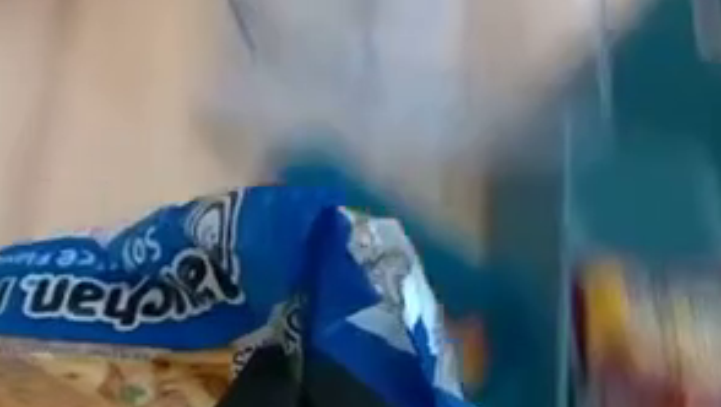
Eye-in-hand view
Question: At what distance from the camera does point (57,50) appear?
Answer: 0.337 metres.

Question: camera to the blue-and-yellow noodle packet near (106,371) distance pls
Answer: 0.121 metres.

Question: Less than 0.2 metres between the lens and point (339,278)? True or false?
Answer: True.

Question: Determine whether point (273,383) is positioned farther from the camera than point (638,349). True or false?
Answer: False.

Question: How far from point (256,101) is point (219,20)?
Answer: 0.044 metres.

